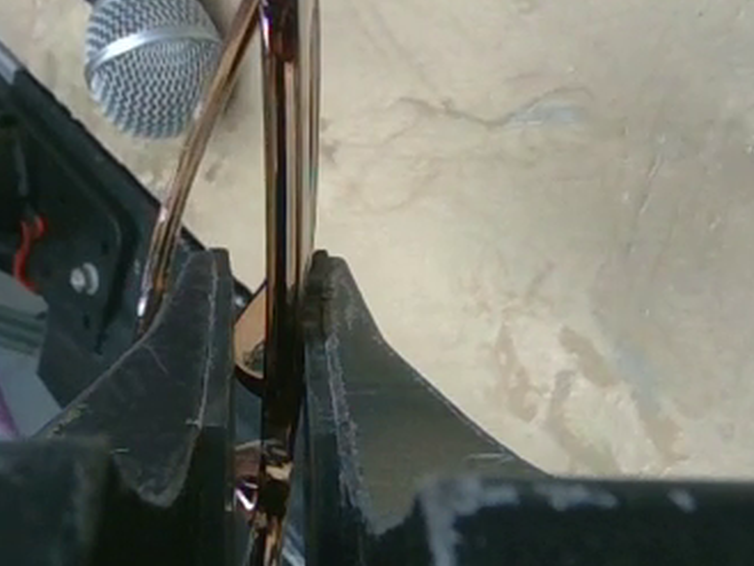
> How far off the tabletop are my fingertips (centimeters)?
13.3
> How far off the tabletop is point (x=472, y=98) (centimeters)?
0.0
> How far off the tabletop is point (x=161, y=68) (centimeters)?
3.6
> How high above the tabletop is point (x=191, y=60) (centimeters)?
2.6
